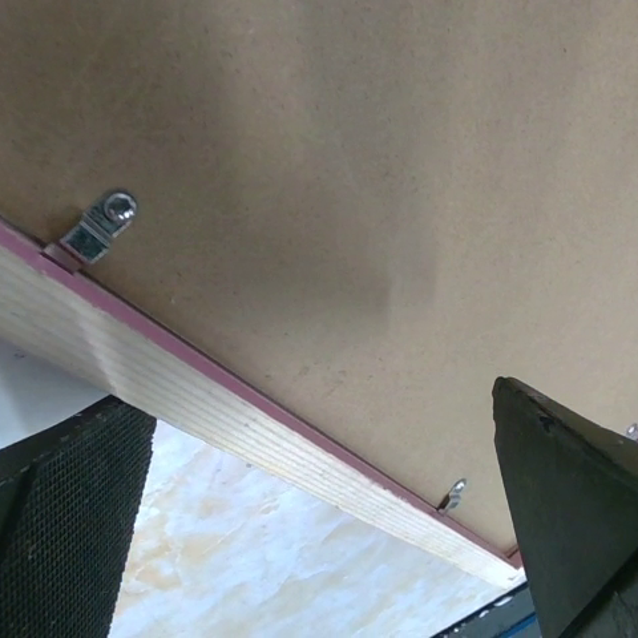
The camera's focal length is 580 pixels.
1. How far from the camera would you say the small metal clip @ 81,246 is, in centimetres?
11.2cm
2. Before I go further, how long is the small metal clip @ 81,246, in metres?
0.020m
